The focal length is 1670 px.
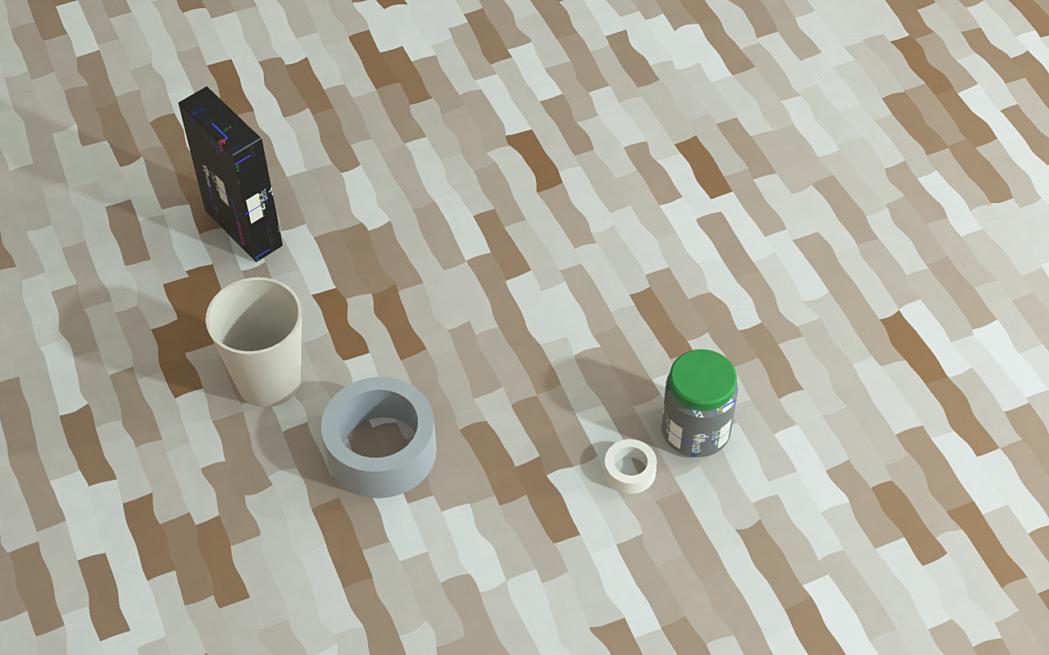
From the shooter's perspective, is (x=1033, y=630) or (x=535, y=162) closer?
(x=1033, y=630)

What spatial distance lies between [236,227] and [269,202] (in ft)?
0.188

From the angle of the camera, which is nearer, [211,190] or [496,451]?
[496,451]

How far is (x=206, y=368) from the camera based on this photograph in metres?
1.662

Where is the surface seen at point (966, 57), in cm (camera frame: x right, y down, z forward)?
(50.6, -30.9, 191.1)

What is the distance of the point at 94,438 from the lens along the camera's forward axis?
5.295ft

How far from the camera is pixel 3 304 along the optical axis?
67.38 inches

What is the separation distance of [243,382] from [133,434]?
0.402 ft

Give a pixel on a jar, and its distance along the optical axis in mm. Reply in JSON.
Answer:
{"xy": [699, 403], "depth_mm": 1521}

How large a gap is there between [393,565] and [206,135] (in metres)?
0.462

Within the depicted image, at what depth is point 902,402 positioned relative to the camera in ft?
5.354

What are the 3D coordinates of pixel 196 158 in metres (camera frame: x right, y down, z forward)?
(-0.335, -0.173, 1.704)

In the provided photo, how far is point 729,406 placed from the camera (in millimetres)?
1540

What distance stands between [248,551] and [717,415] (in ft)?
1.475

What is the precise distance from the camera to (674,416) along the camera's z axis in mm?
1553

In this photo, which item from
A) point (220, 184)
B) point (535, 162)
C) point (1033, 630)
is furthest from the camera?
point (535, 162)

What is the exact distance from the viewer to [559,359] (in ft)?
5.464

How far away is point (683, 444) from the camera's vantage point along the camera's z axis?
5.174ft
